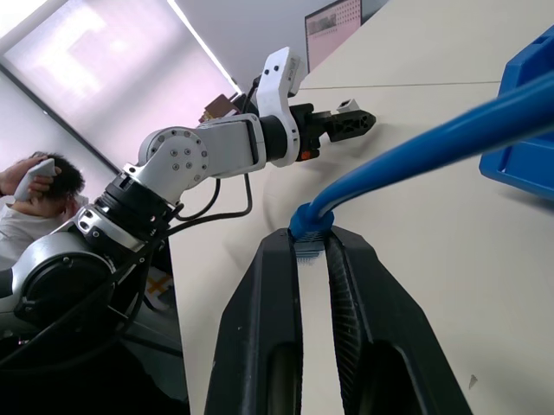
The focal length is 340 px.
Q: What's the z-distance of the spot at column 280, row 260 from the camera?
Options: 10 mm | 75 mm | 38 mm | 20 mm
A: 75 mm
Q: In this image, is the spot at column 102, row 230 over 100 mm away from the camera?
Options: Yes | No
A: Yes
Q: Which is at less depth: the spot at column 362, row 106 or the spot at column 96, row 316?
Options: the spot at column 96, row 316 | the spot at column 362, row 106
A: the spot at column 96, row 316
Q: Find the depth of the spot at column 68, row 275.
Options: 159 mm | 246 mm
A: 246 mm
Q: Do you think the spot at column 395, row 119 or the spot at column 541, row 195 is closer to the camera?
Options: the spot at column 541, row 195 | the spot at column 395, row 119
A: the spot at column 541, row 195
